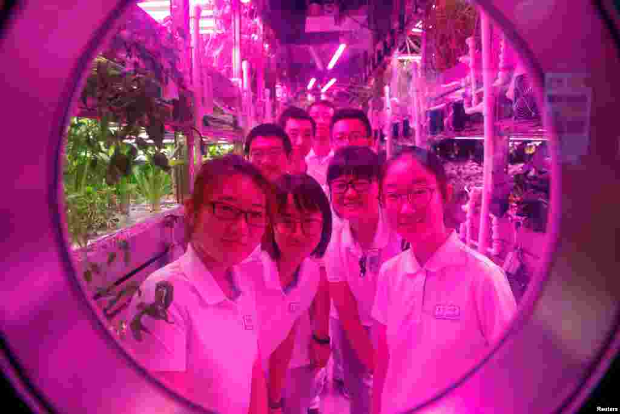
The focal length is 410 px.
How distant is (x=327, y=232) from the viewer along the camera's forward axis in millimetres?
1011

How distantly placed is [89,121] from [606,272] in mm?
1087

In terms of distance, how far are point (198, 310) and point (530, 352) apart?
0.63m

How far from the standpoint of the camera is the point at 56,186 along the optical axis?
1.69 feet

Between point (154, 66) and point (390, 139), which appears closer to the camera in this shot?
point (154, 66)

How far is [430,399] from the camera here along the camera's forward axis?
1.99ft

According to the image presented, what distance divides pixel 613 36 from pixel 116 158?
1.00 m

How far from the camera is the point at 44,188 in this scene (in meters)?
0.51

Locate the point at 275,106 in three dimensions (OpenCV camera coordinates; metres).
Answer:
(-0.11, -0.31, 1.30)

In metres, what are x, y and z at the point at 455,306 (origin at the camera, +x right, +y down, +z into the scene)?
(0.33, 0.22, 0.93)

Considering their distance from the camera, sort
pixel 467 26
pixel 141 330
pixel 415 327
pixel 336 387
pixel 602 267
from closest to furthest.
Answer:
pixel 602 267 → pixel 141 330 → pixel 415 327 → pixel 336 387 → pixel 467 26

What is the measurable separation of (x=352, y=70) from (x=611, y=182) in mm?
1066

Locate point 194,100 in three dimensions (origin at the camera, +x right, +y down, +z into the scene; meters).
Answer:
(-0.35, -0.32, 1.24)

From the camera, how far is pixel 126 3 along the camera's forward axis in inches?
19.3

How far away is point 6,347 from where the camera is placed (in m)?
0.49

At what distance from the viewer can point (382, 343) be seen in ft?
3.43

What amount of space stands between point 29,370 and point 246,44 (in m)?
1.56

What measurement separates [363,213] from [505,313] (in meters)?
0.38

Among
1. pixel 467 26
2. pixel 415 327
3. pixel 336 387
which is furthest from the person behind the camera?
pixel 467 26

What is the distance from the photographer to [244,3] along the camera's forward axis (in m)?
1.80

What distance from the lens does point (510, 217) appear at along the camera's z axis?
1.27 metres

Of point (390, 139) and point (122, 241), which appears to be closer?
point (122, 241)

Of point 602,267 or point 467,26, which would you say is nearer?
point 602,267
